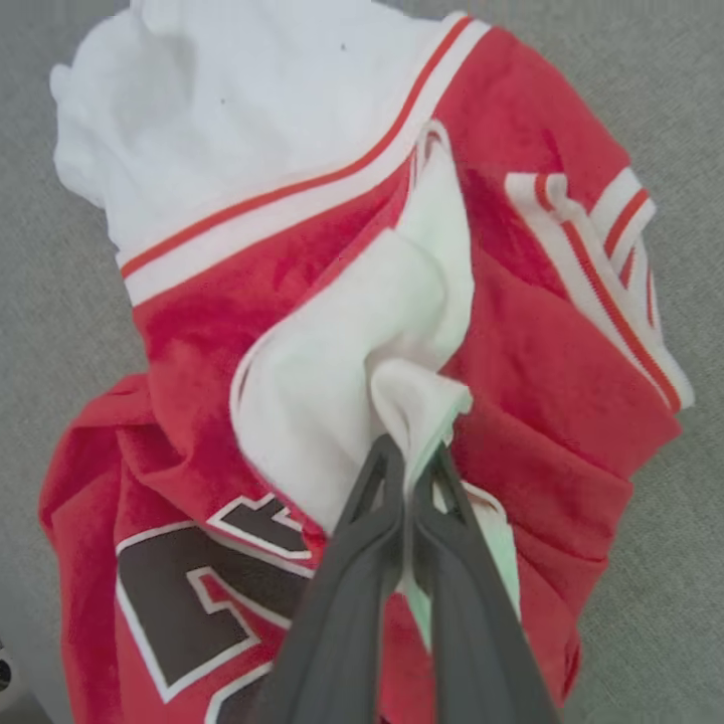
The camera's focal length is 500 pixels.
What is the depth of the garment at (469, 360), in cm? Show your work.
Actual size ≈ 16.3 cm
Endpoints: (149, 360), (673, 360)
Apparent size = 673 − 149 = 524 px
Distance from the camera = focal length × actual size ÷ apparent size = 500 × 16.3 ÷ 524 = 15.6 cm
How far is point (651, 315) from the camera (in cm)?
16.2
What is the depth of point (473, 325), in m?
0.146
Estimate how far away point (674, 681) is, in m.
0.162
